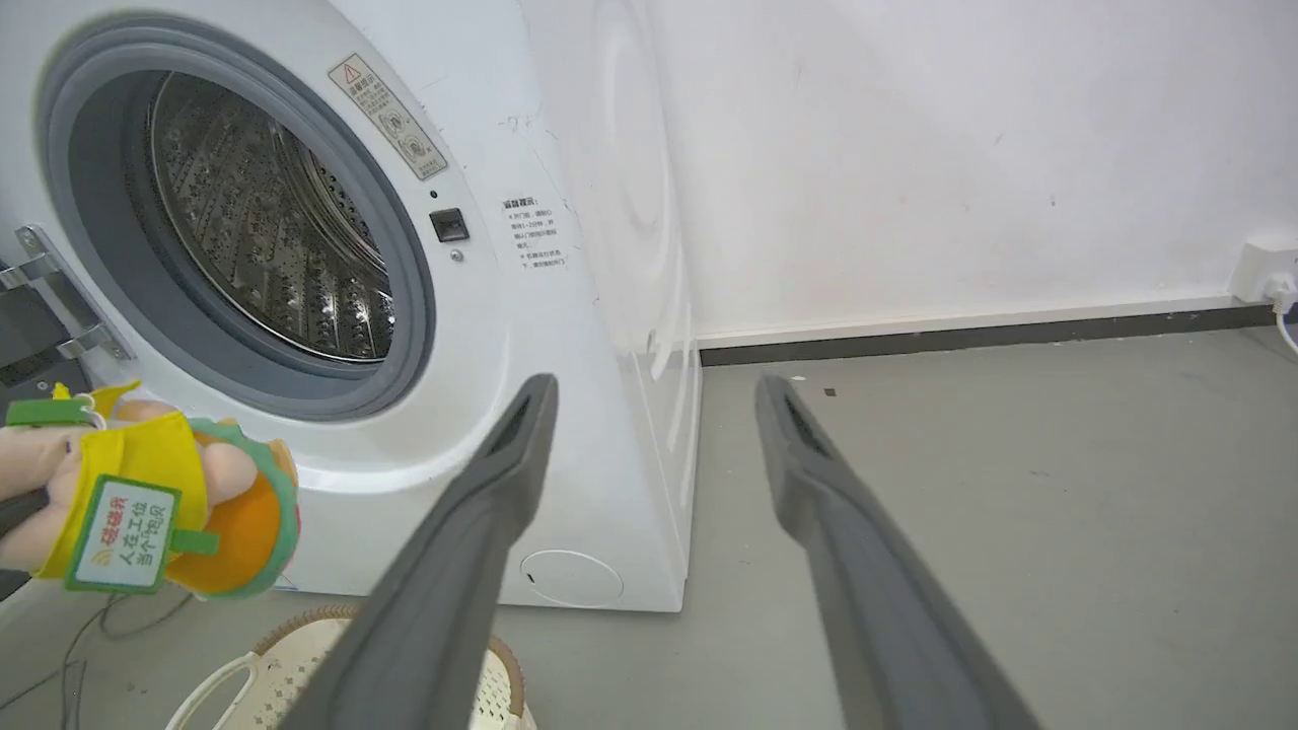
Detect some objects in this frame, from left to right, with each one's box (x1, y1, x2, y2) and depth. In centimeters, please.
- white washing machine: [0, 0, 700, 611], 79.4 cm
- white plastic basket: [167, 605, 536, 730], 48.3 cm

